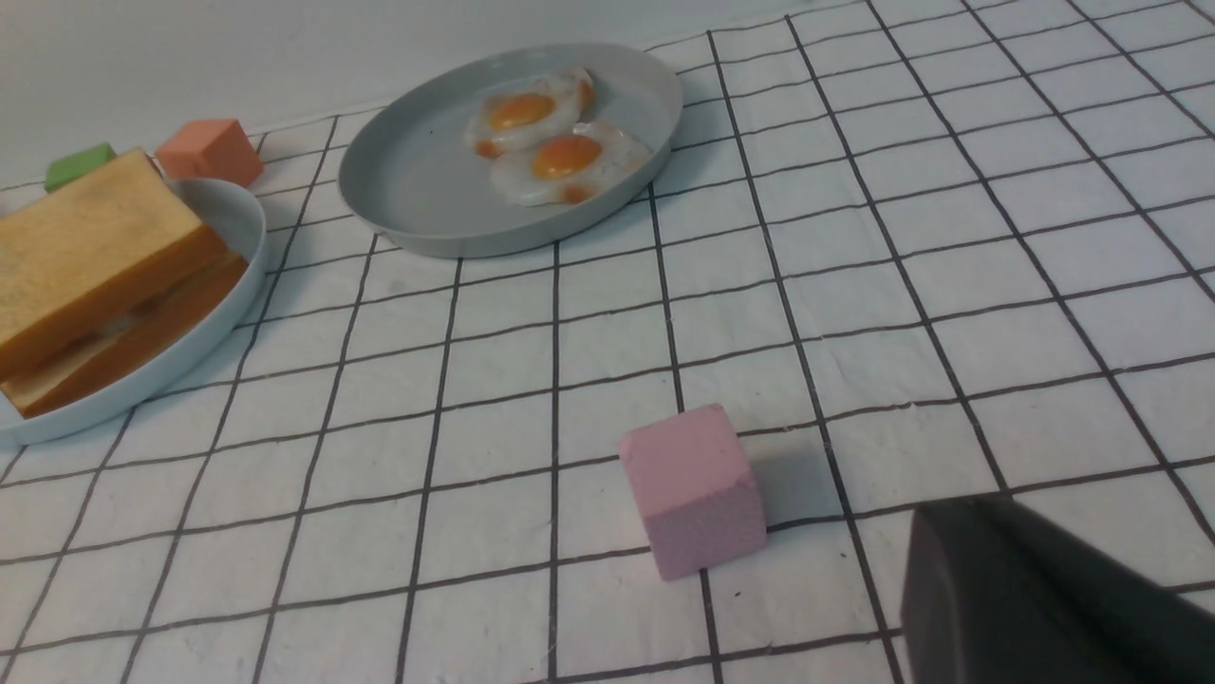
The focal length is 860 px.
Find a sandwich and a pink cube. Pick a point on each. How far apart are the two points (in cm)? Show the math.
Sandwich: at (96, 257), depth ≈ 39.4 cm
Pink cube: at (692, 485), depth ≈ 24.7 cm
Gap in the image plane ≈ 27.3 cm
Depth gap = 39.4 - 24.7 = 14.7 cm
Straight-line distance = √(gap in the image plane² + depth gap²) = √(27.3² + 14.7²) = 31.0 cm
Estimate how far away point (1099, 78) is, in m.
0.411
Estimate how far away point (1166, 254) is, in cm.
32.2
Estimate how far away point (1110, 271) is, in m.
0.322
